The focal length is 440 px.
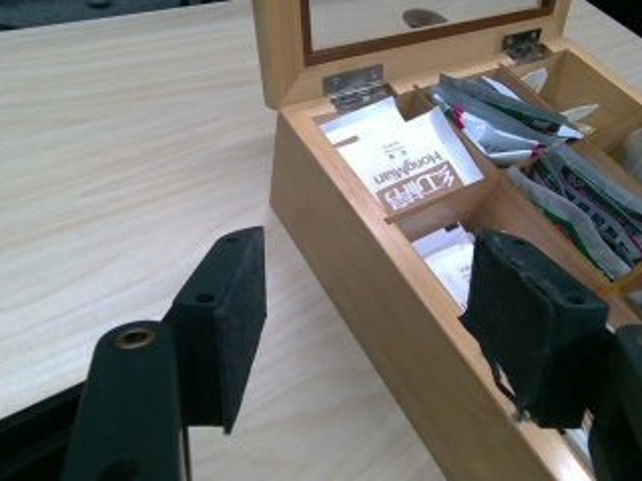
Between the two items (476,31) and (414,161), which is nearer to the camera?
(414,161)

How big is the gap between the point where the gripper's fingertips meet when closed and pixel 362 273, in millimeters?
85

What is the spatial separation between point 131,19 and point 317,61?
0.771ft

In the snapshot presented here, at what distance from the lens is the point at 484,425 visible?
0.155 meters

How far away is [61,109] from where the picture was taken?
292 mm

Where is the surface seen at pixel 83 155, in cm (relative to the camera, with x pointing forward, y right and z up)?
(27.2, -14.7, 5.3)

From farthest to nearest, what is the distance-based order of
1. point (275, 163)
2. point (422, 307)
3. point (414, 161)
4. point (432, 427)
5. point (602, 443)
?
point (275, 163) > point (414, 161) > point (432, 427) > point (422, 307) > point (602, 443)

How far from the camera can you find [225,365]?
7.4cm

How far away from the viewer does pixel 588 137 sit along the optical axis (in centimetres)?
23.5

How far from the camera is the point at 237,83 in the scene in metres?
0.334

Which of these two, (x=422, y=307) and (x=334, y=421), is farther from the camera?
(x=334, y=421)

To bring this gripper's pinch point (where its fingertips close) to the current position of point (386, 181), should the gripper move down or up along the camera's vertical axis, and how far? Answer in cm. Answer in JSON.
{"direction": "up", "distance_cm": 3.6}

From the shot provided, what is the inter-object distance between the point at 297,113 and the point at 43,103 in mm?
194

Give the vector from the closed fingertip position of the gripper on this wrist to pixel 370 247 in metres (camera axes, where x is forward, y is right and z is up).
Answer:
(0.069, 0.008, 0.005)

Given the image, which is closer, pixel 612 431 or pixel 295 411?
pixel 612 431

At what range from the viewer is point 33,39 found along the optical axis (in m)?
0.329

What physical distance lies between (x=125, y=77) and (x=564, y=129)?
29.4cm

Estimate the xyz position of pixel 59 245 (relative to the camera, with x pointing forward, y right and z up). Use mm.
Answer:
(235, -140, -3)

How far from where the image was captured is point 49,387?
196 mm

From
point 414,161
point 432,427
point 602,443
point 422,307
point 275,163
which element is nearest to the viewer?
point 602,443

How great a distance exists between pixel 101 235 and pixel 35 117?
0.356ft

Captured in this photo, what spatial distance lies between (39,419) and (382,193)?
0.546 ft

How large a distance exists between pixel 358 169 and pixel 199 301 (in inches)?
5.76

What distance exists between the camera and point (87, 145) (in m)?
0.278

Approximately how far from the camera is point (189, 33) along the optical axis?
1.190ft

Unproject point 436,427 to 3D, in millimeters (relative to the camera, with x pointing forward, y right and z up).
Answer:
(188, 50, -82)

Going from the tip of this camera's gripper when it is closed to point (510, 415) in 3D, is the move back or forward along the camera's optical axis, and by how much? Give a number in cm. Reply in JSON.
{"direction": "forward", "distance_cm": 2.9}
